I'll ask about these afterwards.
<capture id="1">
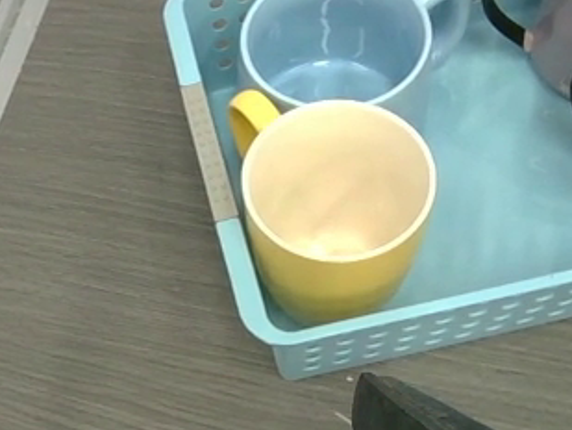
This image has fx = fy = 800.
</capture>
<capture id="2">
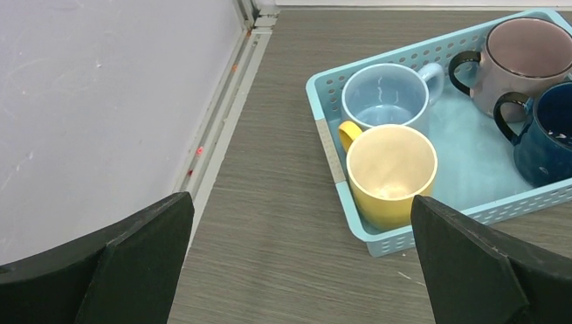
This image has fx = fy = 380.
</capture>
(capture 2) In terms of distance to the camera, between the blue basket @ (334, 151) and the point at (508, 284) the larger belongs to the blue basket @ (334, 151).
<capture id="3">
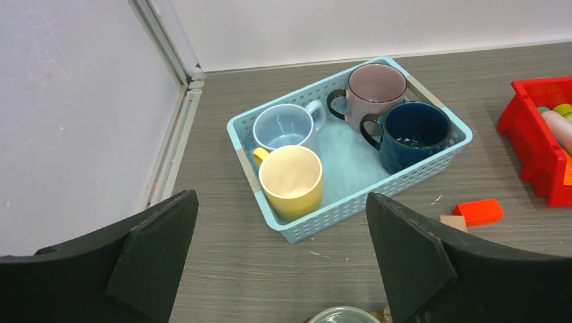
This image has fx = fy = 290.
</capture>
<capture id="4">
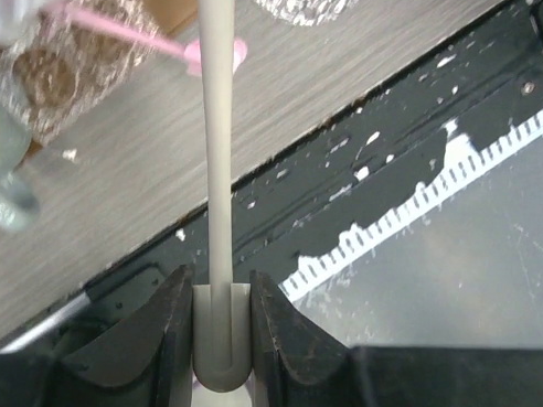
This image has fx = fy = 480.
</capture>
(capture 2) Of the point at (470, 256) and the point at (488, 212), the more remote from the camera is the point at (488, 212).
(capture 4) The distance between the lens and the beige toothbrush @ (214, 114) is 132 mm.
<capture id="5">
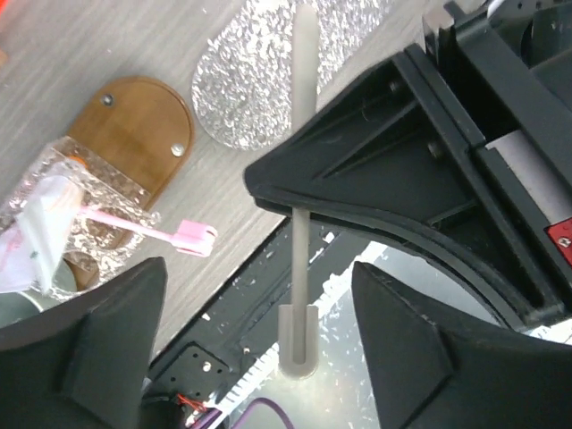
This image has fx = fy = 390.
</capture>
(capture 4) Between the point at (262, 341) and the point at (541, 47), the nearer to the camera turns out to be the point at (262, 341).
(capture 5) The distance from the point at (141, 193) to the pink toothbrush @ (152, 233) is 98 mm.
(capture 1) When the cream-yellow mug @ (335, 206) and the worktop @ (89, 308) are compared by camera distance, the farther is the worktop.
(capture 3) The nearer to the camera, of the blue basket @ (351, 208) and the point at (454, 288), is the point at (454, 288).
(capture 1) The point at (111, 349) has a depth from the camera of 423 mm.
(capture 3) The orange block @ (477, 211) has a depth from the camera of 381 mm.
